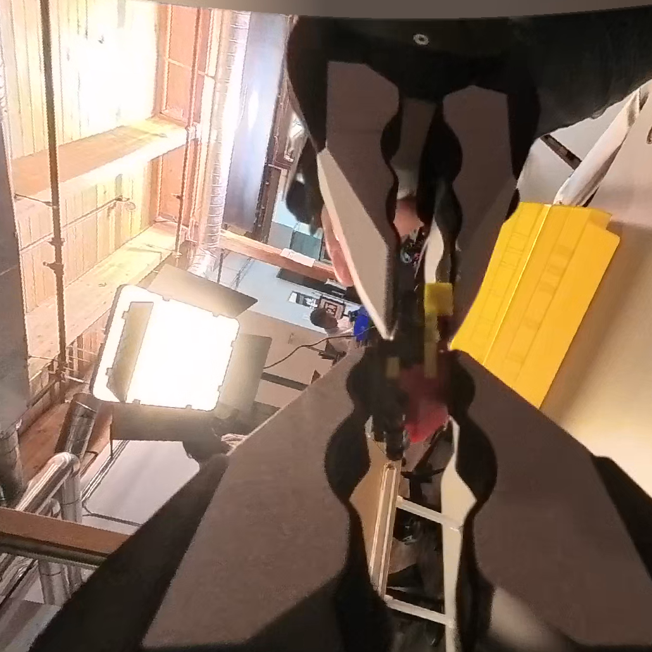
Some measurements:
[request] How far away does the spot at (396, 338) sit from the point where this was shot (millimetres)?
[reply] Looks like 139 mm.
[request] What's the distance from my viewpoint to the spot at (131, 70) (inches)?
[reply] Its depth is about 220.1 in.
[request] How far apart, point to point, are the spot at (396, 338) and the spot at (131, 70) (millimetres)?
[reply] Looks like 6150 mm.
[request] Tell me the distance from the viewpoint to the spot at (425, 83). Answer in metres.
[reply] It's about 0.207 m away.
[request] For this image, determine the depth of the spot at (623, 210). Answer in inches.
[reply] Close to 24.2 in.
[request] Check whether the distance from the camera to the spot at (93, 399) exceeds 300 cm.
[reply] Yes
